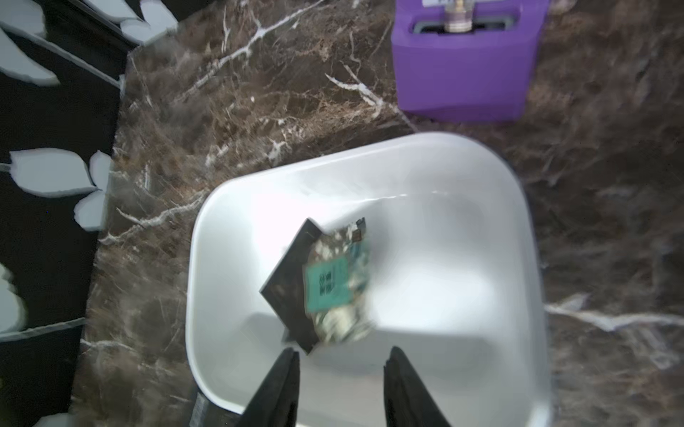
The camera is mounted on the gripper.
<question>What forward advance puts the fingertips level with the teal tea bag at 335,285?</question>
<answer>Still 3.5 inches.</answer>
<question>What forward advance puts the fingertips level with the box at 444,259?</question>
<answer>Still 3.3 inches.</answer>
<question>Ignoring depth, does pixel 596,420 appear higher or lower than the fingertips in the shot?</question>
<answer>Pixel 596,420 is lower in the shot.</answer>
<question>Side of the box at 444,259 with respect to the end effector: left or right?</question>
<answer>Looks like right.</answer>
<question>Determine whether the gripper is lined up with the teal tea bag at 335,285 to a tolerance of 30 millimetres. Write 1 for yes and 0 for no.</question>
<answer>0</answer>
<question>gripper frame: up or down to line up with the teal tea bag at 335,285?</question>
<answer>Go down.</answer>
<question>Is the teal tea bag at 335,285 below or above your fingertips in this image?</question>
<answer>The teal tea bag at 335,285 appears above the fingertips in the image.</answer>
